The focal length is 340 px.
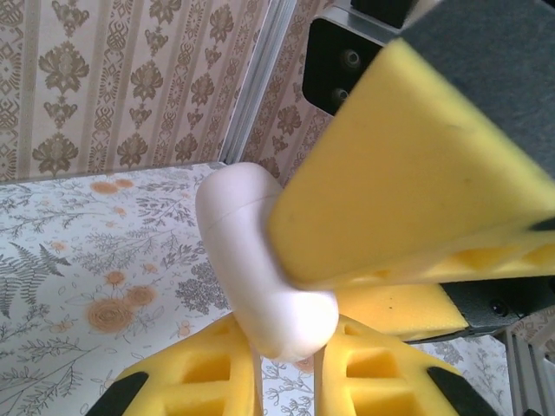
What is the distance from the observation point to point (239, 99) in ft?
2.722

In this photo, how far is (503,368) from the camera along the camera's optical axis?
529 millimetres

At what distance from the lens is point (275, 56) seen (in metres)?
0.787

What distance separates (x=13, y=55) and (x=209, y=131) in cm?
41.7

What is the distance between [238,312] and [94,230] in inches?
17.75

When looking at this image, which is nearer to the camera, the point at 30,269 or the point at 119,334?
the point at 119,334

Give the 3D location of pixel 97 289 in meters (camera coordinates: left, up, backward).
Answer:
(0.201, -0.089, -0.369)

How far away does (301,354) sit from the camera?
6.7cm

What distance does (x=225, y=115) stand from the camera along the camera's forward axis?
0.826 meters

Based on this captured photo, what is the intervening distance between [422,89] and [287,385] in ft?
1.220

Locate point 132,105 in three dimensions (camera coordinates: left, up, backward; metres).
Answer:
(0.266, 0.186, -0.603)

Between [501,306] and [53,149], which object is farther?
[53,149]

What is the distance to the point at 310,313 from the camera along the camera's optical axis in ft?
0.213

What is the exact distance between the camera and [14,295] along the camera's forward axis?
32.5 centimetres

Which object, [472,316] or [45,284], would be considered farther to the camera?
[45,284]

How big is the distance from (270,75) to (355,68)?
721mm

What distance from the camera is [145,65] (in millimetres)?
582
